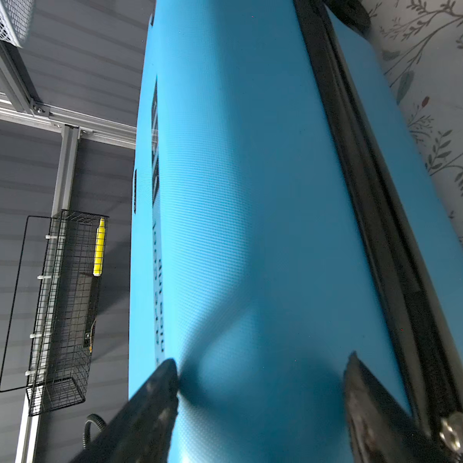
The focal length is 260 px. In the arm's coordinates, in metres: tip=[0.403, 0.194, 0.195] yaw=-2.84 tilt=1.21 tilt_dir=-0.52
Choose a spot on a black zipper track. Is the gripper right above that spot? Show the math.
Black zipper track: at (427, 388)
Spot straight below the gripper: (260, 373)
Error right in the picture ≈ 0.018 m
Error up in the picture ≈ -0.011 m
Picture right, in the arm's axes = (cos(yaw), sin(yaw)) = (cos(-2.84), sin(-2.84)) = (-0.955, -0.297)
Picture up, in the arm's axes = (-sin(yaw), cos(yaw)) = (0.297, -0.955)
Move = error right · picture right + error up · picture up = 0.018 · (-0.955, -0.297) + (-0.011) · (0.297, -0.955) = (-0.020, 0.005) m
Target = tip + move = (0.403, 0.194) + (-0.020, 0.005) = (0.383, 0.199) m
Length of the move = √((-0.020)² + 0.005²) = 0.021 m
Lined up (within 0.02 m)? 0.021 ≥ 0.02, so no
